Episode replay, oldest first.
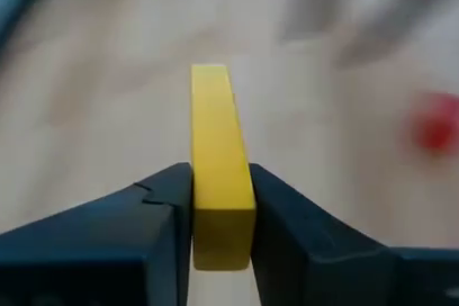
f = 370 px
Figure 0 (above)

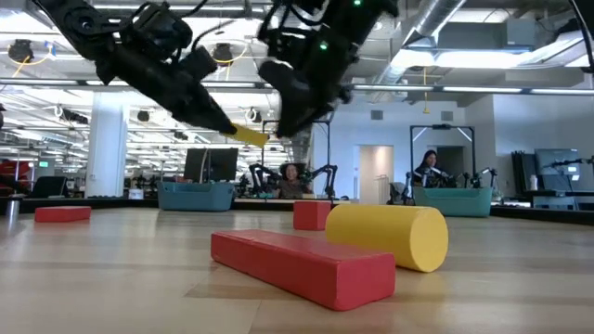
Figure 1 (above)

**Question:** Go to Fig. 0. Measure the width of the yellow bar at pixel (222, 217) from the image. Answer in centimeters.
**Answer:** 1.5 cm.

